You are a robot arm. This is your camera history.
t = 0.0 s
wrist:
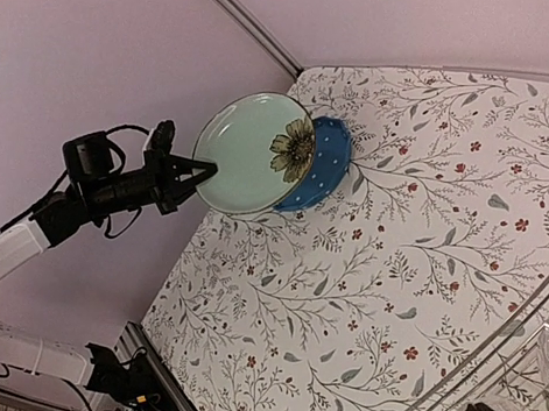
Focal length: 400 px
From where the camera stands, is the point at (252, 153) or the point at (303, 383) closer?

point at (303, 383)

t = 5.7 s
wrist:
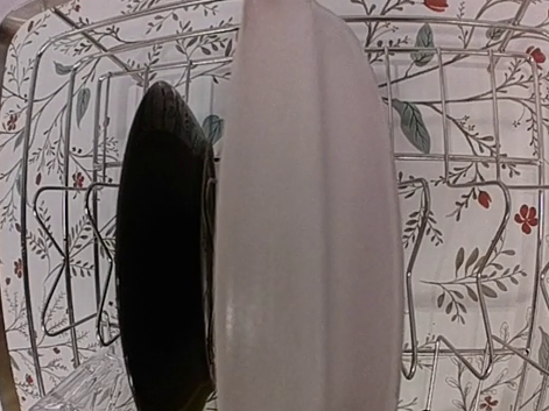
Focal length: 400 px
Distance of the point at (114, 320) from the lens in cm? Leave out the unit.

27.7

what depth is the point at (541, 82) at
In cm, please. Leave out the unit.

20.6

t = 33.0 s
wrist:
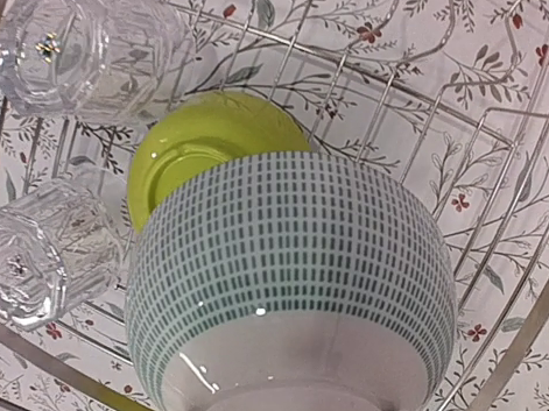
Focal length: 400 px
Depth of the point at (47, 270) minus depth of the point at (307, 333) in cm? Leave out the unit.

9.1

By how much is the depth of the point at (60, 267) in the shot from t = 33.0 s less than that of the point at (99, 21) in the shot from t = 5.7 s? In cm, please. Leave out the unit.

10.9

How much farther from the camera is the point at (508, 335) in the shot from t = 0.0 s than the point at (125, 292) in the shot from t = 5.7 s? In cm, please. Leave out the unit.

26.1

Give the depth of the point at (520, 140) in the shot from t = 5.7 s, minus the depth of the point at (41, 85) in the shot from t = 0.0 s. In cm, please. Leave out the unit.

-43.6

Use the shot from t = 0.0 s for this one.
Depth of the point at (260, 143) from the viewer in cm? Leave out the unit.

59.5

